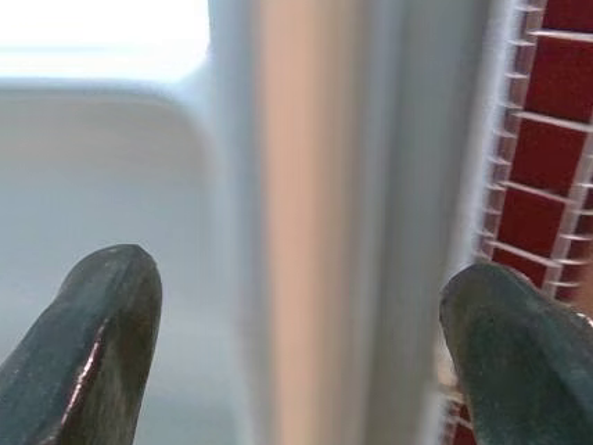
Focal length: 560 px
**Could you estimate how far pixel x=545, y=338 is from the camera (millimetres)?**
Depth: 74 mm.

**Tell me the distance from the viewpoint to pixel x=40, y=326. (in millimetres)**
I'd say 68 mm.

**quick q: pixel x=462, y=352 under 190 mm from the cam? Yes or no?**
Yes.

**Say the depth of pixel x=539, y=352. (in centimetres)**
About 7.3 cm from the camera.

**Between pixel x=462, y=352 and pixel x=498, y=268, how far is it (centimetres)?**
Around 1.5 cm.

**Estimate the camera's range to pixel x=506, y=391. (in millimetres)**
About 79 mm from the camera.

